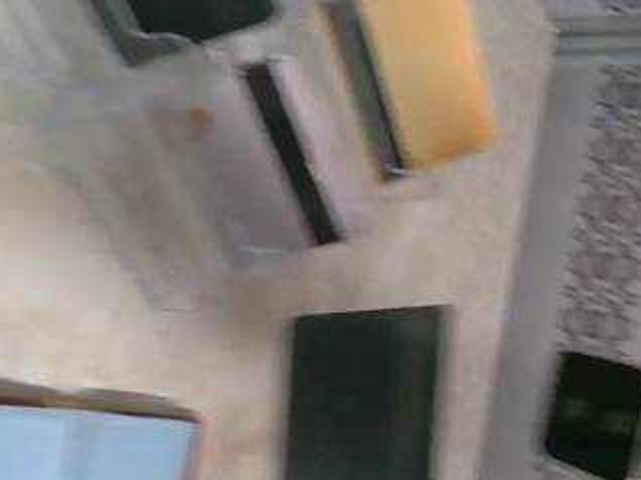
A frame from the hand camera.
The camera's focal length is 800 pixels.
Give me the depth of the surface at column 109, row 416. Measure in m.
Maybe 0.296 meters.
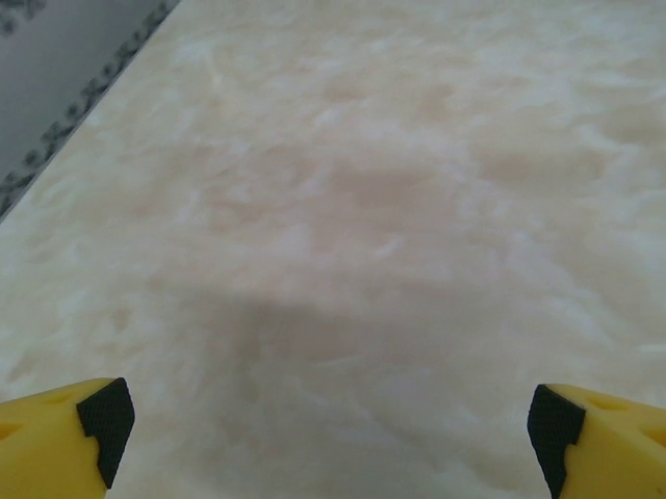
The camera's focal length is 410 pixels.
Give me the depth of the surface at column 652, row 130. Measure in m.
Maybe 0.226 meters.
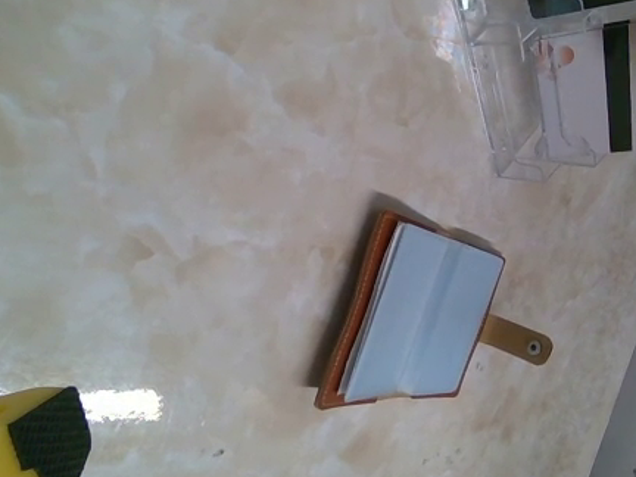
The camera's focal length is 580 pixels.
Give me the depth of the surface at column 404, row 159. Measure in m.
Maybe 0.297 meters.
